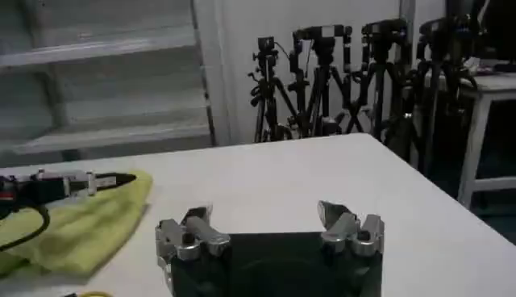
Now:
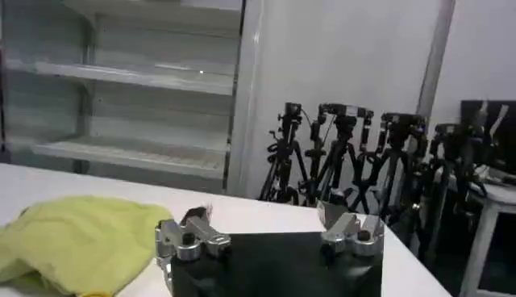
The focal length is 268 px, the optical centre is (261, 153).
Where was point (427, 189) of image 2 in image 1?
[418, 96]
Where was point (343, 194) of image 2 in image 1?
[334, 121]
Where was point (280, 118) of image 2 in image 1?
[255, 57]
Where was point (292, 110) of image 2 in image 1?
[264, 46]
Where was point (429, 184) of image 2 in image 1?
[419, 91]
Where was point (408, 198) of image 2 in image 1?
[399, 109]
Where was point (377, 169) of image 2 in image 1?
[365, 87]
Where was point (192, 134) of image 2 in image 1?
[171, 96]
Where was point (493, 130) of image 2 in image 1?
[481, 16]
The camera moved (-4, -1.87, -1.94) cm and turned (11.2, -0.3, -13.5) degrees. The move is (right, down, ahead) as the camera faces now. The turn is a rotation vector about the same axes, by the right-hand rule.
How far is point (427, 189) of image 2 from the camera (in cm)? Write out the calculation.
Same point in image 1: (418, 96)
Lens distortion: small
Without the rotation = (418, 96) rotated by (-11.2, 0.3, 13.5) degrees = (421, 187)
Parallax in x = 421 - 427 = -6 px, too small to triangulate
Depth by eye: about 129.0 cm
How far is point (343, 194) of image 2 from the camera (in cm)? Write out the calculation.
Same point in image 1: (334, 121)
Lens distortion: small
Without the rotation = (334, 121) rotated by (-11.2, 0.3, 13.5) degrees = (335, 191)
Parallax in x = 335 - 343 = -8 px, too small to triangulate
Depth by eye: about 136.5 cm
